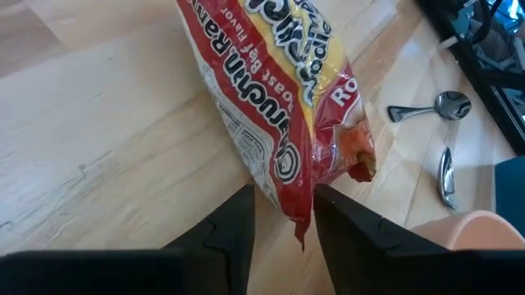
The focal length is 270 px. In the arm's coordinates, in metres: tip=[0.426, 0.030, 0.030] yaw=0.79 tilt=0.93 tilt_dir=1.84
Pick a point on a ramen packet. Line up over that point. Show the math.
Ramen packet: pixel (282, 97)
Where the gripper would land: (244, 211)
Offset right in the picture ≈ -0.015 m, after correcting for the viewing angle (in raw pixels, the point is right of the landing spot)
Offset up in the picture ≈ 0.033 m
Picture right, in the arm's axes = (cos(yaw), sin(yaw)) = (cos(0.79), sin(0.79)) = (0.704, 0.710)
Picture up, in the arm's axes = (-sin(yaw), cos(yaw)) = (-0.710, 0.704)
Move = offset right · picture right + offset up · picture up = -0.015 · (0.704, 0.710) + 0.033 · (-0.710, 0.704) = (-0.034, 0.013) m
Target = tip + move = (0.426, 0.030) + (-0.034, 0.013) = (0.392, 0.043) m
Length of the move = √((-0.034)² + 0.013²) = 0.036 m
Lined up before the move (within 0.02 m)? 0.036 ≥ 0.02, so no
